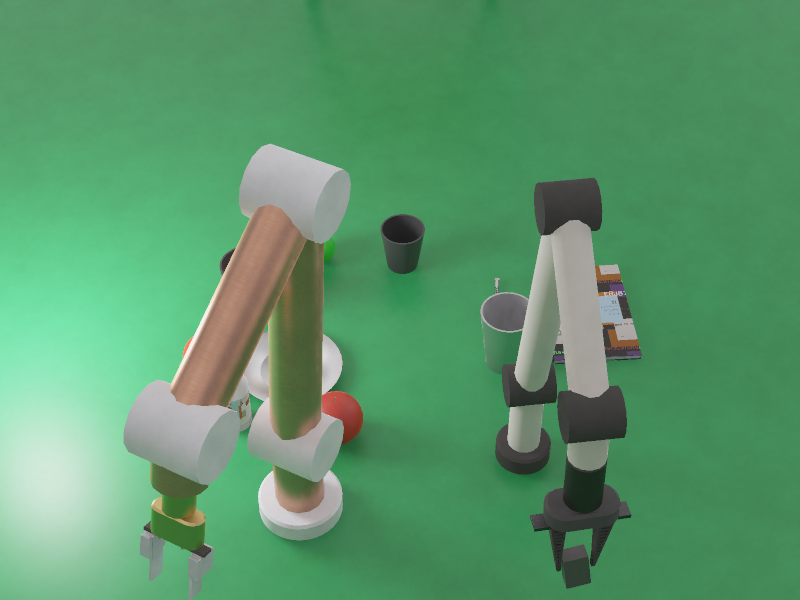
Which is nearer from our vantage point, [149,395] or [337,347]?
[149,395]

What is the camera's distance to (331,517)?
2103mm

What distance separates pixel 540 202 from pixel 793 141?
1.185 meters

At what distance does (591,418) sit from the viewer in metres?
1.683

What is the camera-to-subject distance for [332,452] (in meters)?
2.040

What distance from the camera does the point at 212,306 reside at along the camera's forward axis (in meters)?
1.714

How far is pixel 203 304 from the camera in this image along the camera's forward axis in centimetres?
244.2

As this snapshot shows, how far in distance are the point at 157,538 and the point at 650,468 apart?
0.786m

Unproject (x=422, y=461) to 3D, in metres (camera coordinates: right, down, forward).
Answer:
(0.034, 0.245, 2.212)

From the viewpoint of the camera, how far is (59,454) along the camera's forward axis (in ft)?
7.284

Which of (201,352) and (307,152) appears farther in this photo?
(307,152)

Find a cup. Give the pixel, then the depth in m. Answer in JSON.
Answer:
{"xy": [502, 328], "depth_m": 2.347}

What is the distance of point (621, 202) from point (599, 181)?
0.067 m

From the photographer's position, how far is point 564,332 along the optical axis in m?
1.713

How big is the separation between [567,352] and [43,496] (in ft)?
2.910

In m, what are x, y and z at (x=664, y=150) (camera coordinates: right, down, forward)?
(0.494, -0.279, 2.724)

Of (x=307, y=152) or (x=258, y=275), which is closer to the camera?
(x=258, y=275)

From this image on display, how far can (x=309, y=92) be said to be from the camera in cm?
284.4
